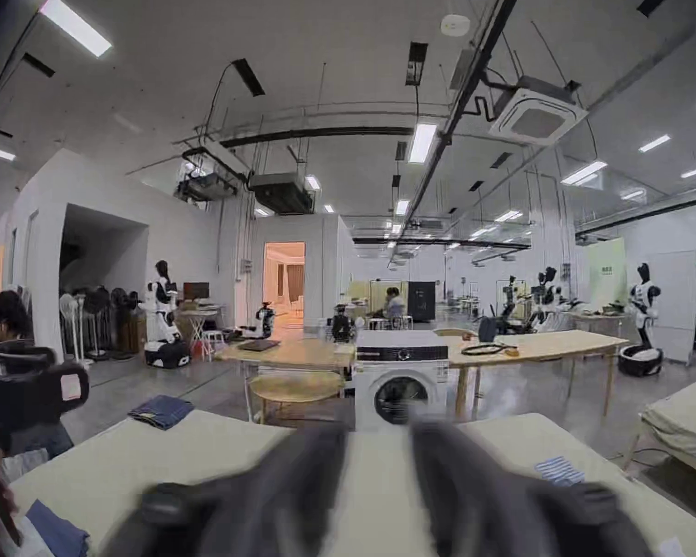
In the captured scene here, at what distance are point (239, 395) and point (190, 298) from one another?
3273 mm

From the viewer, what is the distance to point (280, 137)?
3.96 m

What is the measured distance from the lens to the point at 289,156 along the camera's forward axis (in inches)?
294.95

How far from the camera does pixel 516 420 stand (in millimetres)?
925

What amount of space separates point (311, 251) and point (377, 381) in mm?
5439

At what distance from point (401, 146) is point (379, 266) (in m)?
3.83

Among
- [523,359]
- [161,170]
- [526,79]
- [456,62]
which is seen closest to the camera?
[523,359]

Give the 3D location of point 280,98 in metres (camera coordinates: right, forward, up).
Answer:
(-1.573, 4.798, 3.927)

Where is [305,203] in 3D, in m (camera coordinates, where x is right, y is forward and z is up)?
(-1.075, 6.330, 1.862)

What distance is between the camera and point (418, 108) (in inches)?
192.01

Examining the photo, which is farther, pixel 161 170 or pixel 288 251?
pixel 288 251

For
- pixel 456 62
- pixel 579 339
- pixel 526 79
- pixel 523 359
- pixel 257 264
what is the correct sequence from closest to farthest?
pixel 523 359
pixel 579 339
pixel 526 79
pixel 456 62
pixel 257 264

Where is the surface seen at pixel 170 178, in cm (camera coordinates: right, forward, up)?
(-431.4, 514.2, 239.2)

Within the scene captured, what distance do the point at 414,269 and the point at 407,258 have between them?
43.4 cm

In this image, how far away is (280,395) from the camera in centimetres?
173.1

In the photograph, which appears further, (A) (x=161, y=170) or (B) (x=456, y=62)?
(A) (x=161, y=170)

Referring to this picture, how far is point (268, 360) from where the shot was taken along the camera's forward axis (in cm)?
163.3

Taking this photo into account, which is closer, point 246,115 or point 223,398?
point 223,398

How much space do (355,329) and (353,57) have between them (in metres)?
4.65

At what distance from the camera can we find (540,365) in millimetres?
3246

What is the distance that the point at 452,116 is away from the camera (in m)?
3.23

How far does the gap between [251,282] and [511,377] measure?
6.20m

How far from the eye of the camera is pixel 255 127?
5521mm
